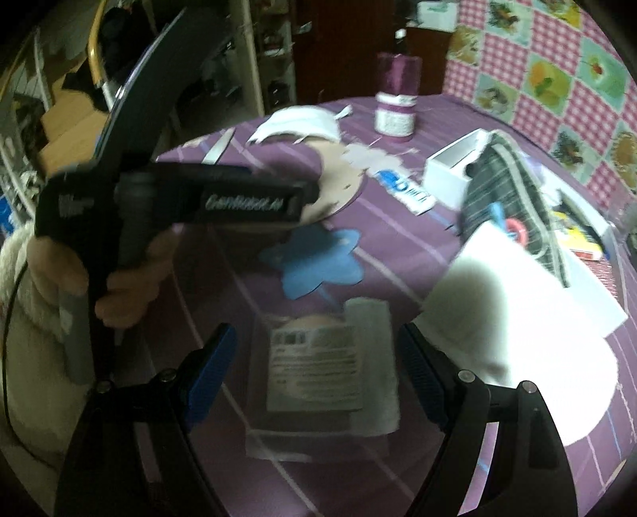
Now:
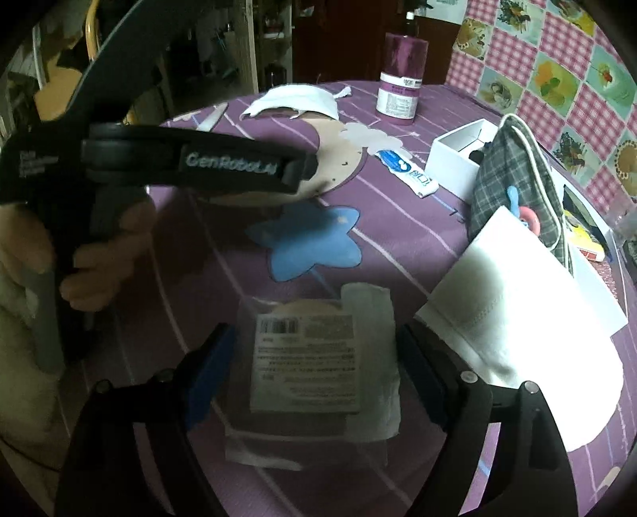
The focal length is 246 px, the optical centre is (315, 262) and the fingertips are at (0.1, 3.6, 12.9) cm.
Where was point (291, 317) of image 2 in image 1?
[300, 330]
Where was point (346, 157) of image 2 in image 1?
[348, 180]
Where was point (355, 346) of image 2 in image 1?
[357, 352]
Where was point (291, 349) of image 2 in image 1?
[301, 357]
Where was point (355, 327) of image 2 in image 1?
[356, 337]
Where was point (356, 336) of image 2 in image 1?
[357, 344]
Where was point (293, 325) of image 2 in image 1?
[302, 337]
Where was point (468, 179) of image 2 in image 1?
[461, 194]
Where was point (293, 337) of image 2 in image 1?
[302, 347]
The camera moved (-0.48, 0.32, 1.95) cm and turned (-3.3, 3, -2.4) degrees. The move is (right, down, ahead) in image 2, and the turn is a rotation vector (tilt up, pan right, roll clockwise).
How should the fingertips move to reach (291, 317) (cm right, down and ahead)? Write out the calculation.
In image 1: (300, 330)
Lens distortion: small
With the camera's turn undone = (300, 330) rotated by (3.3, -3, 2.4) degrees = (285, 314)
Shift in x = 285 - 291 = -6 px, too small to triangulate
Estimated depth ~ 11.9 cm
Right of the camera = (x - centre x) * depth / focal length = (291 - 315) * 11.9 / 246 = -1.2 cm
Down from the camera = (y - centre y) * depth / focal length = (317 - 262) * 11.9 / 246 = 2.7 cm
From the fingertips = (right, down, depth) - fingertips = (-1.2, 2.7, 11.9) - (0.1, 3.6, 12.9) = (-1.3, -0.9, -1.0) cm
If I closed now, would that point be between the fingertips? maybe
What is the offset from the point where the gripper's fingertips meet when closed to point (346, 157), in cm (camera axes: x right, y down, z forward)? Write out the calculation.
In image 1: (348, 180)
Lens distortion: small
With the camera's turn undone = (348, 180) rotated by (3.3, -3, 2.4) degrees = (339, 166)
Shift in y = 166 - 157 = 9 px, too small to triangulate
Estimated depth ~ 21.8 cm
Right of the camera ~ 3.0 cm
Down from the camera ~ -10.1 cm
From the fingertips = (right, down, depth) - fingertips = (3.0, -10.1, 21.8) - (0.1, 3.6, 12.9) = (2.9, -13.7, 8.9) cm
If I closed now, would that point be between the fingertips? no
